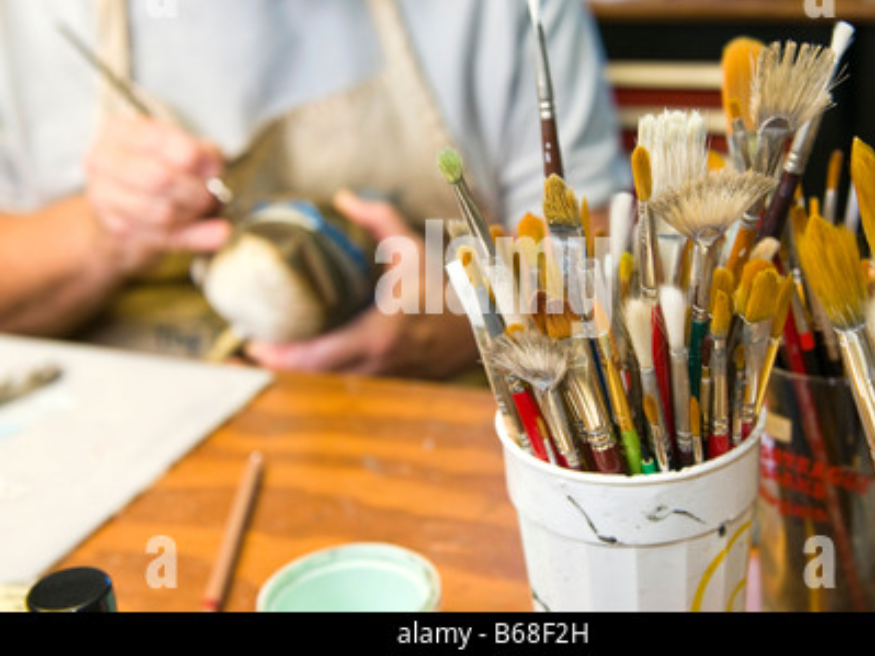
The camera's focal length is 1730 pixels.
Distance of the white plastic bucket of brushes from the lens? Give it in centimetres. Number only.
65.3
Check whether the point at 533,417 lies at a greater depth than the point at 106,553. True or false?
False
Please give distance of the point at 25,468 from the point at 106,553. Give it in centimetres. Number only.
10.7
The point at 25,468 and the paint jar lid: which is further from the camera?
point at 25,468
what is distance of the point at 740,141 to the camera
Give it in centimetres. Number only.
68.4
